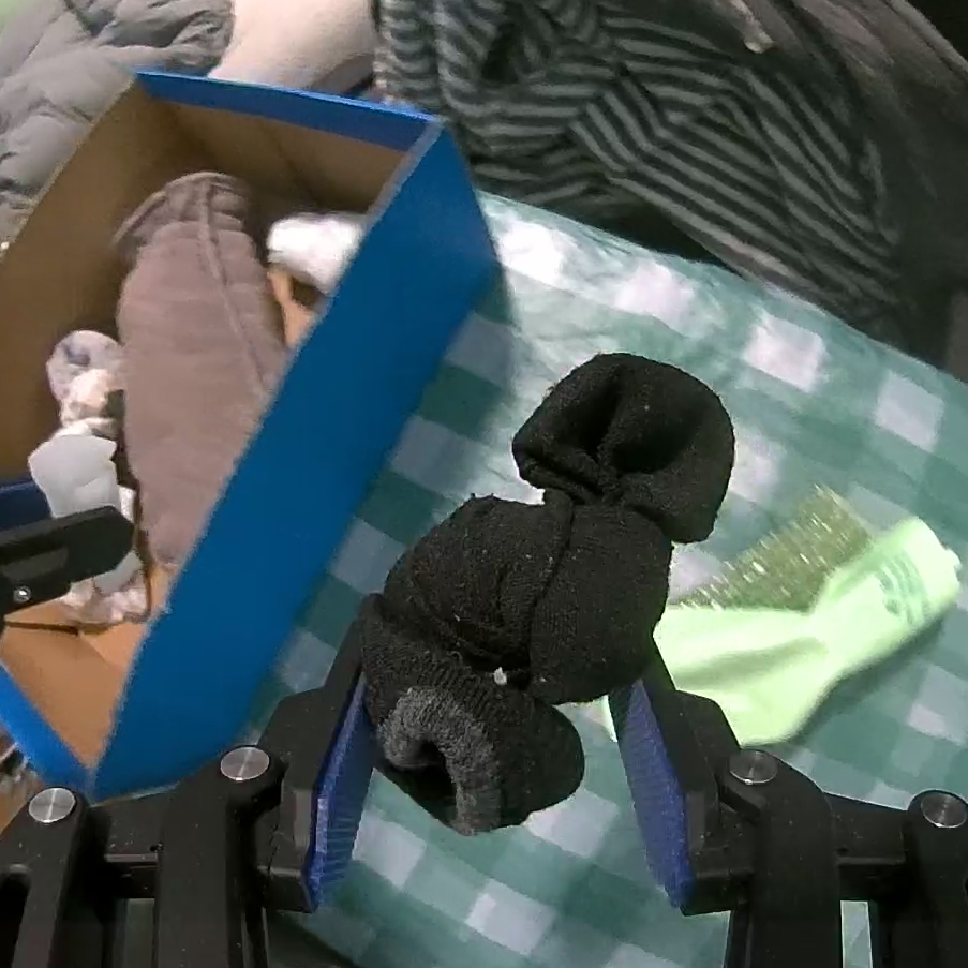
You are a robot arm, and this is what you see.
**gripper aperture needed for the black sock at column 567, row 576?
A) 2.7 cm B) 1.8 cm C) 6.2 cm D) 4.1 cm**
D) 4.1 cm

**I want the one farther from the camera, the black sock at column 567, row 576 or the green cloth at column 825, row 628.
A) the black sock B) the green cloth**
B) the green cloth

